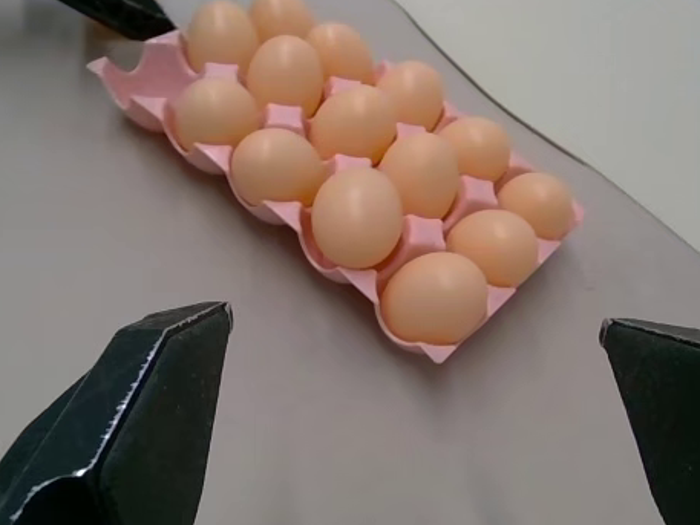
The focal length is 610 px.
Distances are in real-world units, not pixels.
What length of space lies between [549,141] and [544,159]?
0.022 m

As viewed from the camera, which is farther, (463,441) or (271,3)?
(271,3)

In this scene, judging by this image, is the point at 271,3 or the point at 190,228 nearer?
the point at 190,228

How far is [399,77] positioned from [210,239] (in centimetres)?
13.4

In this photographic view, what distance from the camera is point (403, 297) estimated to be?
0.247m

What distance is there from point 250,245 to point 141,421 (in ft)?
0.754

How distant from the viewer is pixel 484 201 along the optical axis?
29.7 cm

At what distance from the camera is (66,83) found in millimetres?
341

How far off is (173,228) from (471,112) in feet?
0.682

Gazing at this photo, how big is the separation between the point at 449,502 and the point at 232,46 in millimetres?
252

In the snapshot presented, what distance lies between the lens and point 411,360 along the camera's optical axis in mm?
265

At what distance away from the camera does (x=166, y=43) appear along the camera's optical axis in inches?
12.94

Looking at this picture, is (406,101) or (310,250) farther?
(406,101)

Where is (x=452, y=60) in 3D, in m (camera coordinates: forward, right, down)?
(0.434, 0.074, -0.144)

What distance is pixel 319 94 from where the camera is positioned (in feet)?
1.060

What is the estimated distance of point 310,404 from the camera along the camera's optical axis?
0.793 ft

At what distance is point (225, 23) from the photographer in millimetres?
333

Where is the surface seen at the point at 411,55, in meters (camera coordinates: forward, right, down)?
(0.428, 0.043, -0.144)

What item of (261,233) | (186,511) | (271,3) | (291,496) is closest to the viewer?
(186,511)

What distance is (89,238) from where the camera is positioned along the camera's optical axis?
0.277 m

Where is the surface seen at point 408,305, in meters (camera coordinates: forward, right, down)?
(0.245, 0.024, 0.017)

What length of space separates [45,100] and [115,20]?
5.8 centimetres

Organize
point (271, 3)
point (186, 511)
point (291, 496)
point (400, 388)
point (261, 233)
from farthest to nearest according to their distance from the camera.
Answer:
point (271, 3) > point (261, 233) > point (400, 388) > point (291, 496) > point (186, 511)
